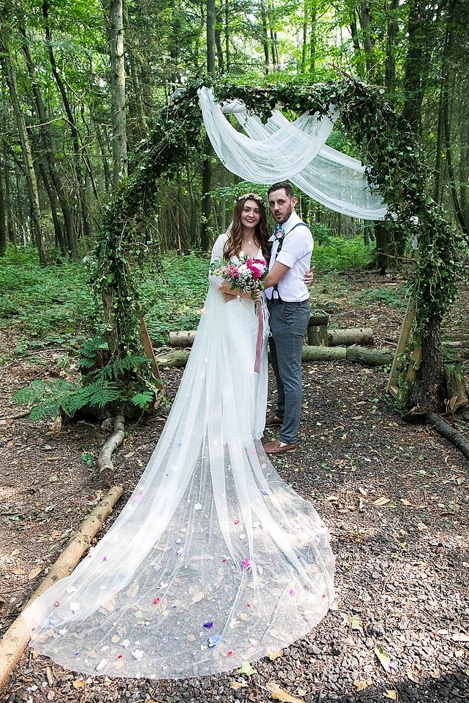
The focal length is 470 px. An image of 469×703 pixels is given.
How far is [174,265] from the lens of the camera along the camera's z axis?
43.3 feet

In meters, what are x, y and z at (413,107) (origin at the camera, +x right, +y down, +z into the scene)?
(3.86, -5.26, 10.10)

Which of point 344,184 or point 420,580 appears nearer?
point 420,580

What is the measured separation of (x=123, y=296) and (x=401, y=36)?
9.78 m

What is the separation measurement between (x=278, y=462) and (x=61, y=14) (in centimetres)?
1405

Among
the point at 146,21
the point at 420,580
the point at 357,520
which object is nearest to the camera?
the point at 420,580

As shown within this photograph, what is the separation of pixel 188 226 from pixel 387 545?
21.4m

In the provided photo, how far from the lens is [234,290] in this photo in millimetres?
4033

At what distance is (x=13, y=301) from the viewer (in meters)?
8.85

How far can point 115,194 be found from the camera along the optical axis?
465 cm

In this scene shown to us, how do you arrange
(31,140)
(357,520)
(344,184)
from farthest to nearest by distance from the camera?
(31,140) > (344,184) > (357,520)

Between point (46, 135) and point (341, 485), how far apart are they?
1538 cm

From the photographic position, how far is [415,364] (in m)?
4.76

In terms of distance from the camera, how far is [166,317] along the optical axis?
837 centimetres

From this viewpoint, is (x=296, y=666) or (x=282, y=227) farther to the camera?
(x=282, y=227)

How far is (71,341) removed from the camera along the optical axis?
23.3 ft

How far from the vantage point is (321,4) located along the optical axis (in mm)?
12025

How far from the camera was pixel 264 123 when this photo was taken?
14.6 ft

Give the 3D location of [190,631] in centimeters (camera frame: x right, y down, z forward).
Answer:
(-23, 145, 243)

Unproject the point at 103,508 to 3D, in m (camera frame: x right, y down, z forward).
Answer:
(-0.96, 1.15, 3.43)

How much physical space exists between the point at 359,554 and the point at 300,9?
1890 cm

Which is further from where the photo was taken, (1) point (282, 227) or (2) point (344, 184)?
(2) point (344, 184)

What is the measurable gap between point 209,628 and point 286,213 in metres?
3.08
